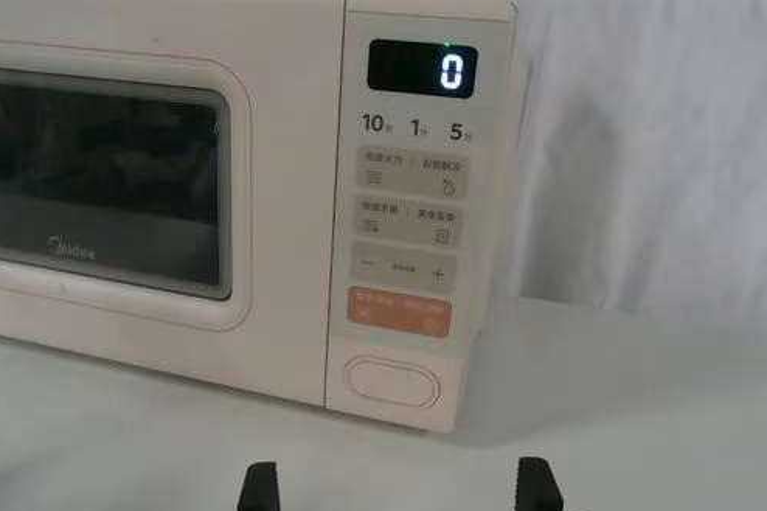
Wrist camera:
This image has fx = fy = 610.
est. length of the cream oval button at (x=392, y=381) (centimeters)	5.7
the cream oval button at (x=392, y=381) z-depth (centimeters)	36.2
